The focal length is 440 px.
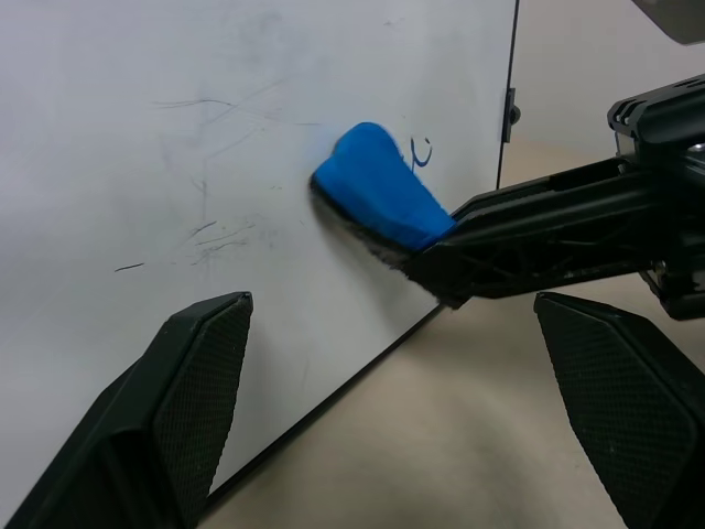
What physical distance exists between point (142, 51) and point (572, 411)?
116mm

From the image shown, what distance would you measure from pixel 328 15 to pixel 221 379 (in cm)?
10.8

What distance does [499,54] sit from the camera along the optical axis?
23.4 centimetres

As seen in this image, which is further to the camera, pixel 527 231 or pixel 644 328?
pixel 527 231

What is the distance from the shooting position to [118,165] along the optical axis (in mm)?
90

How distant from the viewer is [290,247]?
0.449 feet

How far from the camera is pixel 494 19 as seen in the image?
21.8cm

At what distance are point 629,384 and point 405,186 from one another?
0.292ft

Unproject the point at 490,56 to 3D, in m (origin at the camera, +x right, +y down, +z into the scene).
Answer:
(0.073, -0.110, 0.226)

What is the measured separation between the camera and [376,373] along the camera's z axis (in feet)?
0.680

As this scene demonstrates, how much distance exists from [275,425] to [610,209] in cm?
12.2

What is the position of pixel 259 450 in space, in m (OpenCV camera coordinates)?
(-0.031, 0.062, 0.145)

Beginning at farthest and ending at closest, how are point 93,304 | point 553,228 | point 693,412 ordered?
point 553,228 > point 93,304 > point 693,412

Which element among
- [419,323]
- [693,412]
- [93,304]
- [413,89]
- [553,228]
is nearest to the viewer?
[693,412]

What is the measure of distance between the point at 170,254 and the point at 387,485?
11.3cm

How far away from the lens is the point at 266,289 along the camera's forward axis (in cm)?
13.2

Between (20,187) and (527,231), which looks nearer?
(20,187)

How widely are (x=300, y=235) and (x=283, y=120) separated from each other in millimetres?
35

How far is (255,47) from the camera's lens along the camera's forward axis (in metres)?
0.111

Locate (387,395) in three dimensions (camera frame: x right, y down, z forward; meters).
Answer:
(0.016, 0.058, 0.196)

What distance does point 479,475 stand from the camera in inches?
6.42

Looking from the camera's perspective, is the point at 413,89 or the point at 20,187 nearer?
the point at 20,187

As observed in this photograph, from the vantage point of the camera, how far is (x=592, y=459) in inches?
3.22
